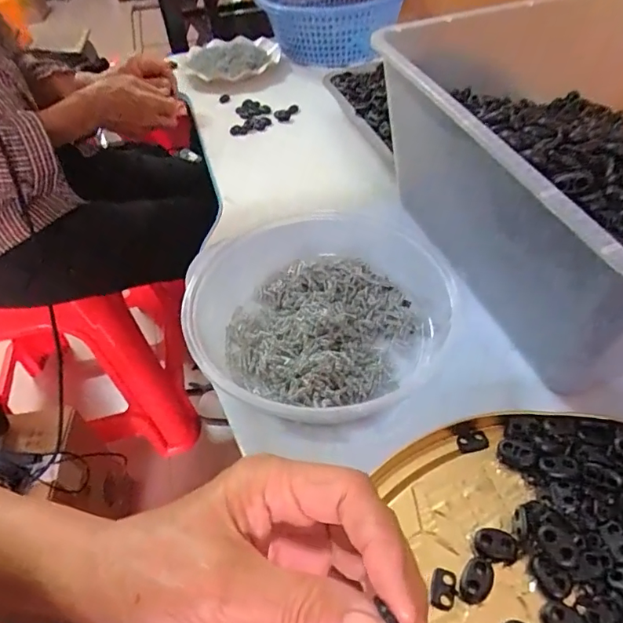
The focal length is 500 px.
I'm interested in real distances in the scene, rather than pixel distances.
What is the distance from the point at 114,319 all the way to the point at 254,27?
0.87m

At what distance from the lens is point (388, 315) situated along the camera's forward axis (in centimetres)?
37.7

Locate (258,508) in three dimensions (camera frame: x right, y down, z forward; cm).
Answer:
(-2.1, 7.7, 19.5)

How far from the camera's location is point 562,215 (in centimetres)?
23.4

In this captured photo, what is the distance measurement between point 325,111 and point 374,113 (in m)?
0.13

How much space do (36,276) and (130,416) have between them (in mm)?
357

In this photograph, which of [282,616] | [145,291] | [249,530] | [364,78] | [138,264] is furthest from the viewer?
[145,291]

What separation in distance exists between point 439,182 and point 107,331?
72.8 centimetres

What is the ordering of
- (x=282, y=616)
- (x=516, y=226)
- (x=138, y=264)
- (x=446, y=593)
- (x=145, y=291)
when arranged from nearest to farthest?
(x=282, y=616) → (x=446, y=593) → (x=516, y=226) → (x=138, y=264) → (x=145, y=291)

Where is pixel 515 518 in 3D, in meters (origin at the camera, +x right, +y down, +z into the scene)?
(0.114, 0.115, 0.275)

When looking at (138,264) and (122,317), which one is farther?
(122,317)

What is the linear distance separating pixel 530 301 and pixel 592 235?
100mm

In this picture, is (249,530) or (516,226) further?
(516,226)

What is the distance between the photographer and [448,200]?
368 millimetres

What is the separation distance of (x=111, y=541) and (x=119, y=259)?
2.153ft

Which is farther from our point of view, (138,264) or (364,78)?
(138,264)

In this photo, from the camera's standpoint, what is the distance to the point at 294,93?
0.80 metres

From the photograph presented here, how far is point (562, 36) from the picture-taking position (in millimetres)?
477

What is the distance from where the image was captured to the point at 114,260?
0.80 m

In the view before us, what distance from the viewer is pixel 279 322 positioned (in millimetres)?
372

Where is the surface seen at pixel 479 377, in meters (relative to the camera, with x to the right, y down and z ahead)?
(0.118, 0.046, 0.346)

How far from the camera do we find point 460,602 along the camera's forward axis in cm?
25.5

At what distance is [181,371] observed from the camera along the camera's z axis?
48.10 inches
